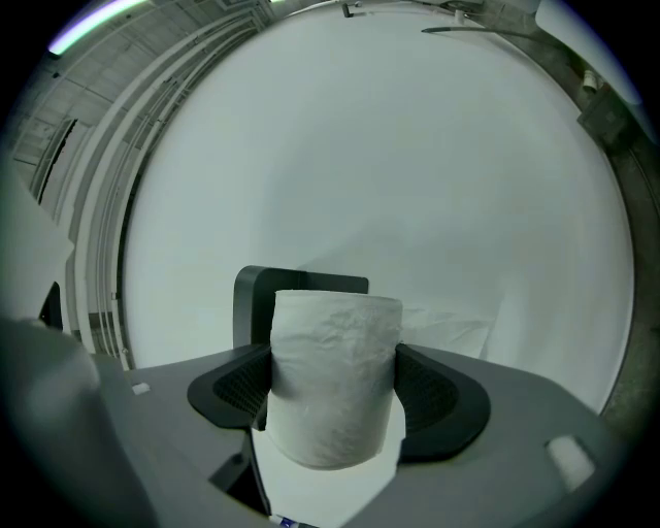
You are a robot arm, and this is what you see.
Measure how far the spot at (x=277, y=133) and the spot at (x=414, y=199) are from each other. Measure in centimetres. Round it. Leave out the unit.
26
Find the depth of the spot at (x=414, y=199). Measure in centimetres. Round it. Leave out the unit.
17
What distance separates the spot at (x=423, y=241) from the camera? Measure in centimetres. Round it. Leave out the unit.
16
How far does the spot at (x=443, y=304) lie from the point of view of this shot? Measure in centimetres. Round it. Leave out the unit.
15
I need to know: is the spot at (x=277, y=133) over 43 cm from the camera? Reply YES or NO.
NO
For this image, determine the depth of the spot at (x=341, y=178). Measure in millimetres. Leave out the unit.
189
